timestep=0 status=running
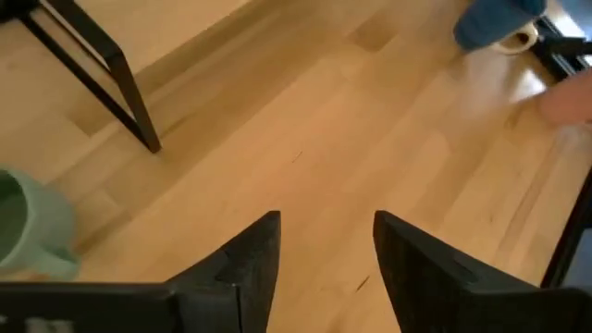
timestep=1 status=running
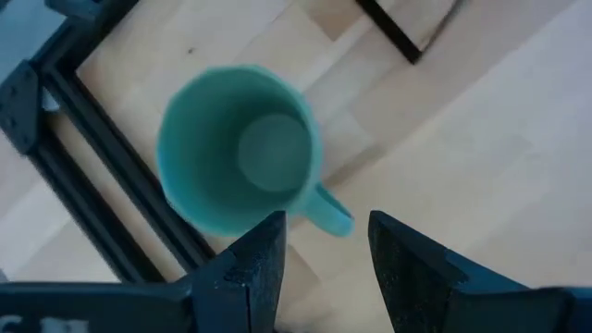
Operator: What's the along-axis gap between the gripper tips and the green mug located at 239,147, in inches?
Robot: Roughly 5.5 in.
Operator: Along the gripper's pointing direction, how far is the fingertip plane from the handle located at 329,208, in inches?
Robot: Roughly 1.7 in.
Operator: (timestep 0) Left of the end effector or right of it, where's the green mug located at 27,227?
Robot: Left.
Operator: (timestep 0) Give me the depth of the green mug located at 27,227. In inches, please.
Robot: Roughly 7.9 in.
